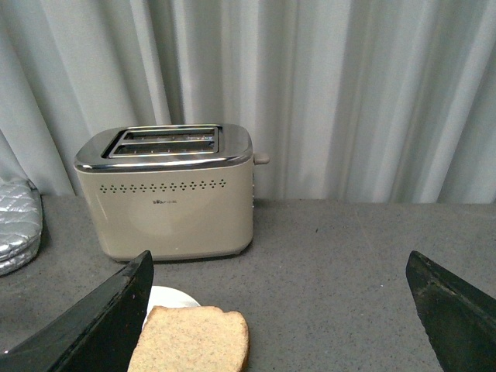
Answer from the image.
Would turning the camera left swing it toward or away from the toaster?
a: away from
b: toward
b

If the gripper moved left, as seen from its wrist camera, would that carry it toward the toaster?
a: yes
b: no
a

